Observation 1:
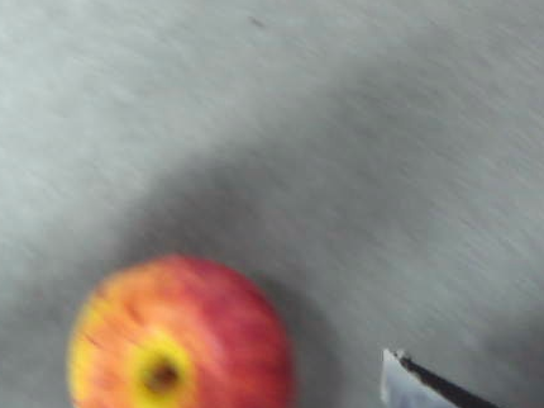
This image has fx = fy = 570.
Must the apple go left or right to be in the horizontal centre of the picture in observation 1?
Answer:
right
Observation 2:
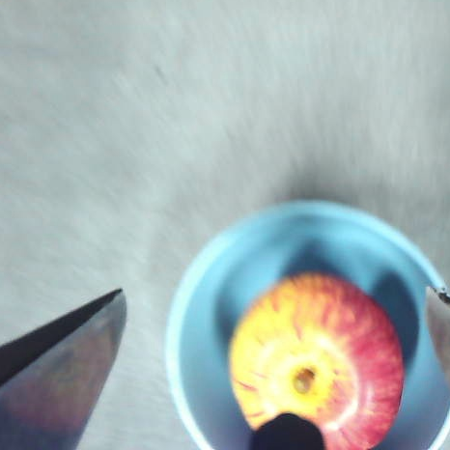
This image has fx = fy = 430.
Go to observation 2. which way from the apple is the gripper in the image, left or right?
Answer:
left
